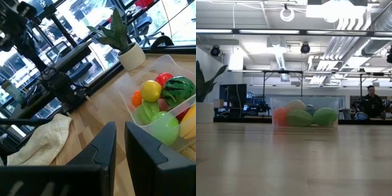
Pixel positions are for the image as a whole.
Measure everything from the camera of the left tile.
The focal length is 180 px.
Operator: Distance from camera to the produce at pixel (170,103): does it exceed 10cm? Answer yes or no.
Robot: yes
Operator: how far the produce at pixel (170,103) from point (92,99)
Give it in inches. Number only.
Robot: 17
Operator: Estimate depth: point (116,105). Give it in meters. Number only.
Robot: 0.54
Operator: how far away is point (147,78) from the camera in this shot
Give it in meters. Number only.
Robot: 0.55
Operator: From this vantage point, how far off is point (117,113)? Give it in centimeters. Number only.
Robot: 49
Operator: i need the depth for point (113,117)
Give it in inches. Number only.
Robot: 19
